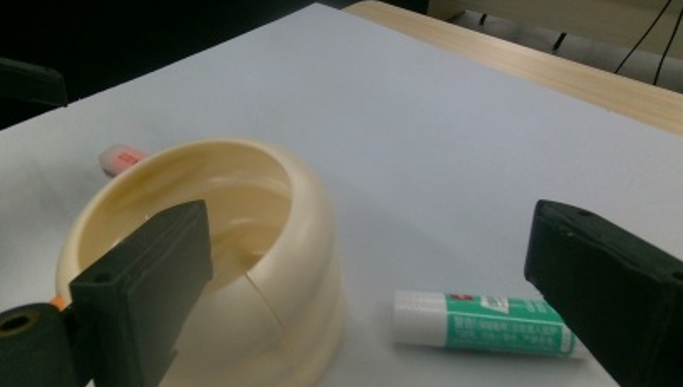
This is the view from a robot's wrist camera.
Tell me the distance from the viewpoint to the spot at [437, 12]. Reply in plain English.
1.808 metres, roughly.
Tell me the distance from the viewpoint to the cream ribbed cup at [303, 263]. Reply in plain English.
0.121 metres, roughly.
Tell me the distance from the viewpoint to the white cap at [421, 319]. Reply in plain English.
0.175 metres, roughly.
